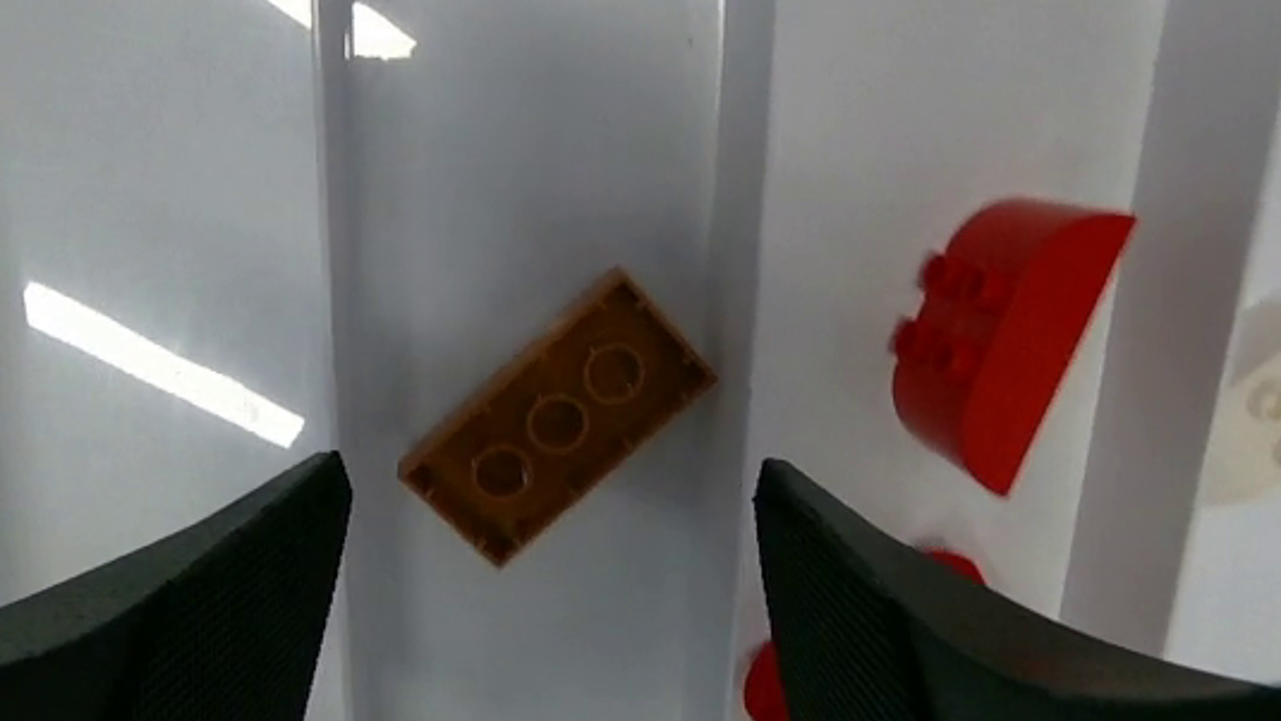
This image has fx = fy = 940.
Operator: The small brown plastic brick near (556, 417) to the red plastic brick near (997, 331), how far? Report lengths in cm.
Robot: About 9.0 cm.
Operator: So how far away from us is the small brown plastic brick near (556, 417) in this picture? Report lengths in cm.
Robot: About 19.5 cm.
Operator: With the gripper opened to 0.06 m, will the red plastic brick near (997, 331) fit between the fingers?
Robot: Yes.
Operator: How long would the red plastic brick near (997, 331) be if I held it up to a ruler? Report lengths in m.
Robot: About 0.056 m.
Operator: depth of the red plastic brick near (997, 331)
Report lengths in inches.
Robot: About 7.3 in.
